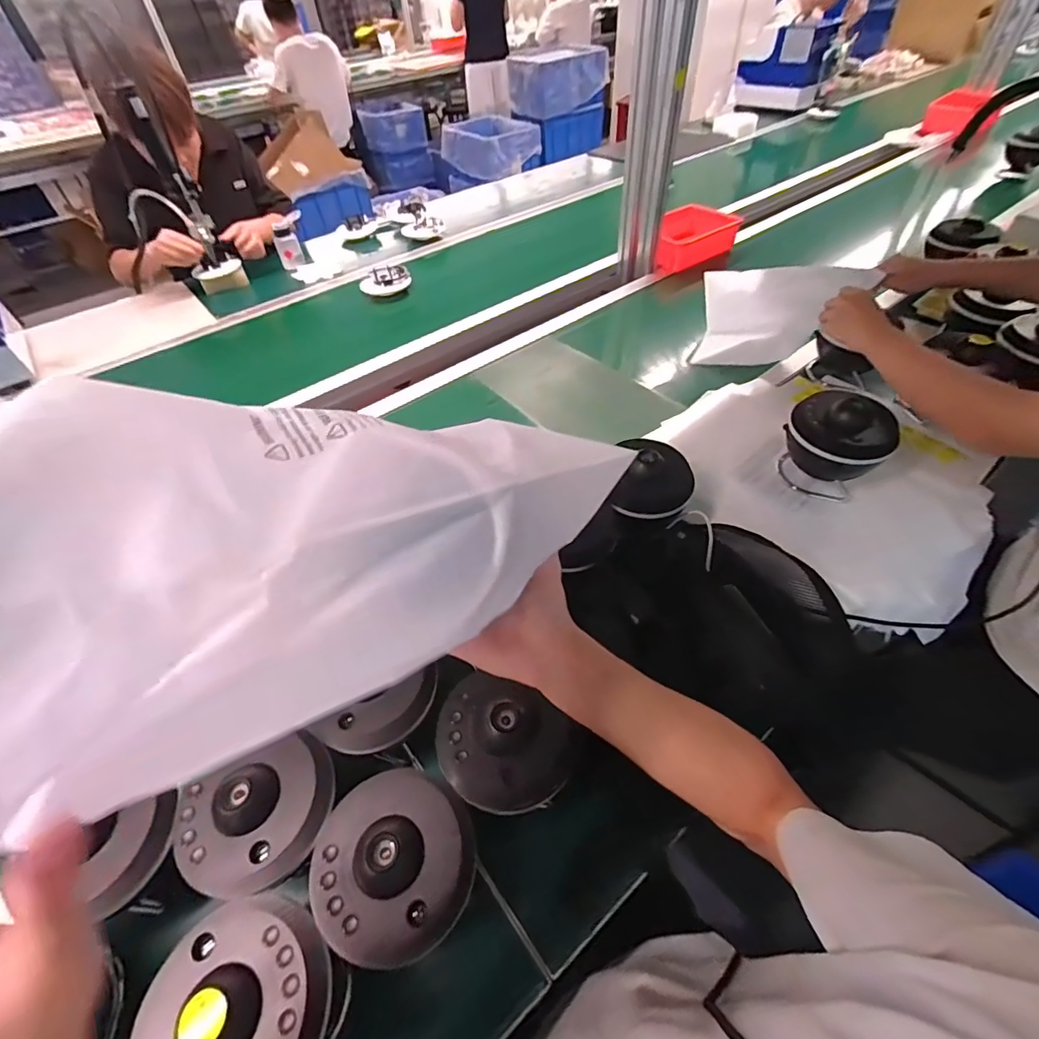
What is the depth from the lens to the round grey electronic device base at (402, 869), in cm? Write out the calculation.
Edge pixels: (391, 770), (391, 969)
Physical size across the line of sight: about 16.0 cm
Apparent size = 969 - 770 = 199 px
Focal length: about 490 px
Depth = focal length * physical size / apparent size = 490 * 16.0 / 199 = 39.4 cm
